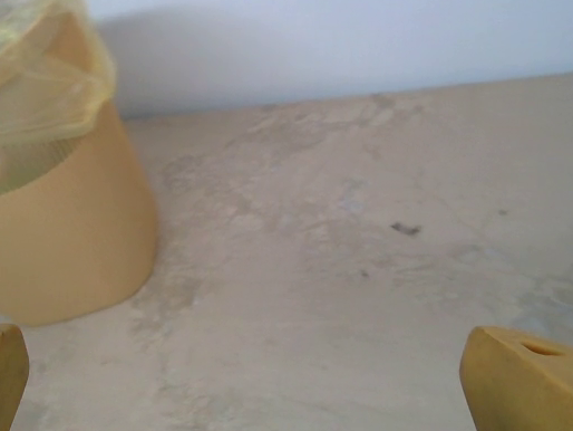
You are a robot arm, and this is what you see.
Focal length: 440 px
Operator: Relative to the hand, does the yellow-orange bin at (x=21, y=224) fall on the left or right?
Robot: left
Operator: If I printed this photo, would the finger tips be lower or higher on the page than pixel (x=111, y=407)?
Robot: higher
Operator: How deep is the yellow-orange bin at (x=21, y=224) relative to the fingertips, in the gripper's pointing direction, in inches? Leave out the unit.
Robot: 10.4
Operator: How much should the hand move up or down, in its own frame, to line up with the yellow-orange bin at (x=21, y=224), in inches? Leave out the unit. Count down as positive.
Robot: 5.2
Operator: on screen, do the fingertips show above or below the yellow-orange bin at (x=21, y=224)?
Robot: below
